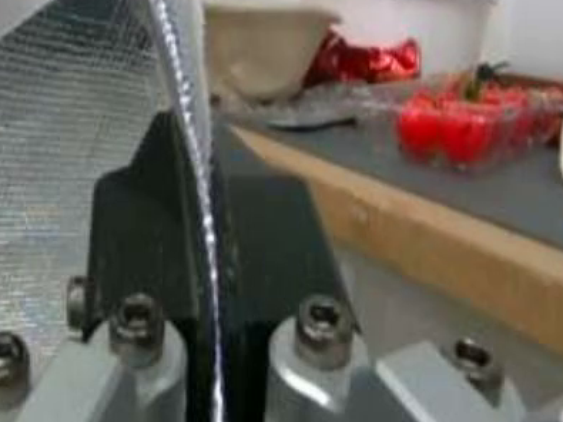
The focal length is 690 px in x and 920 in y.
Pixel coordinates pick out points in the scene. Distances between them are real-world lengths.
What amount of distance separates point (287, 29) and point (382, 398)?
1.731 feet

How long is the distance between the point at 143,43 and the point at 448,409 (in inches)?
4.10

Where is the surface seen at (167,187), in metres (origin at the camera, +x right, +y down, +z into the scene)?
(-0.019, -0.003, 0.117)

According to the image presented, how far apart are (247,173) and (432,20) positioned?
66.7 centimetres

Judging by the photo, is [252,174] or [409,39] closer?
[252,174]

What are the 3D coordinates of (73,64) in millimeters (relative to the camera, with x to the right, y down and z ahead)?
(-49, -26, 159)

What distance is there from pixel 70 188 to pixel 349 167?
0.953 ft

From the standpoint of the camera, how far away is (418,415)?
0.080 metres

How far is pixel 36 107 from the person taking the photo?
6.29 inches

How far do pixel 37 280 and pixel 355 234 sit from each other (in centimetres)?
23.3

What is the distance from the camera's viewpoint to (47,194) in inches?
6.51

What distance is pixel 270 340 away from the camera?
10.0cm

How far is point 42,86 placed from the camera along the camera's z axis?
15.9 centimetres

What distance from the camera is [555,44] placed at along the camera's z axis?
97.8 centimetres

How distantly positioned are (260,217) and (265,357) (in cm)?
2.0

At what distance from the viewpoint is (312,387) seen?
9.2 centimetres

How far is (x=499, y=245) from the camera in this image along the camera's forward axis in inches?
12.99

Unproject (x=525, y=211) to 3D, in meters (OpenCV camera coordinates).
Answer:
(0.120, -0.001, 0.385)

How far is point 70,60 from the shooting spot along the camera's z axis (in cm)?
15.9
